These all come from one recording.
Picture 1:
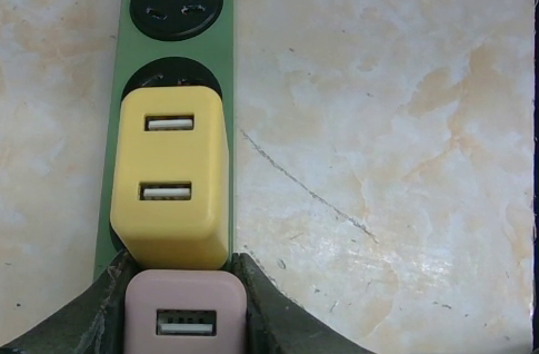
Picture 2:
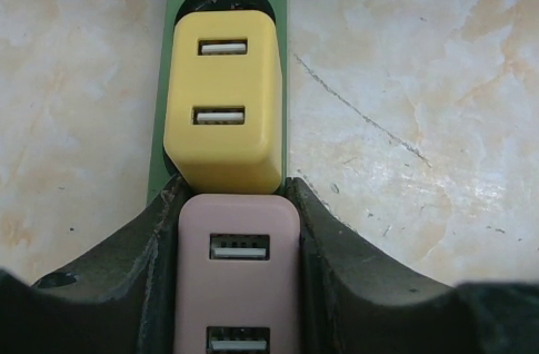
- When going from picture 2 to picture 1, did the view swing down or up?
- up
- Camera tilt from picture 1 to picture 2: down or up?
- down
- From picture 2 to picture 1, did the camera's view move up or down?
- up
